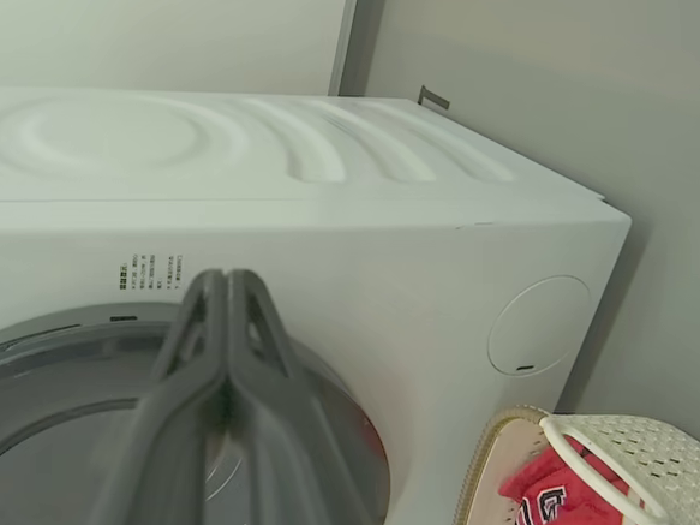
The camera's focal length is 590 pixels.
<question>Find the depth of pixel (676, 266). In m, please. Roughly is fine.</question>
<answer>0.46 metres.</answer>
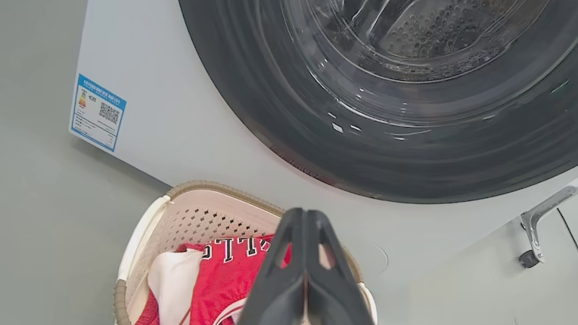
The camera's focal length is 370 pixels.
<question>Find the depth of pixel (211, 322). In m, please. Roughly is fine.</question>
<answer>0.40 metres.</answer>
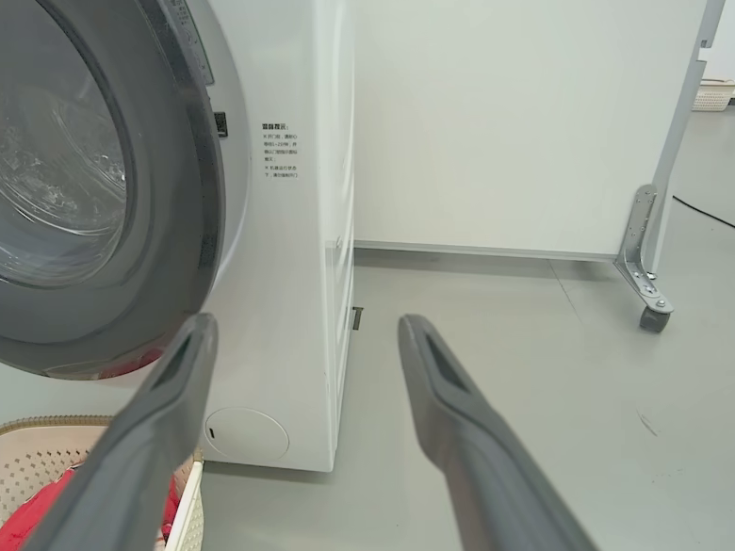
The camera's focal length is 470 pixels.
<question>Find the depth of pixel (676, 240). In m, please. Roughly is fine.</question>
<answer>1.34 metres.</answer>
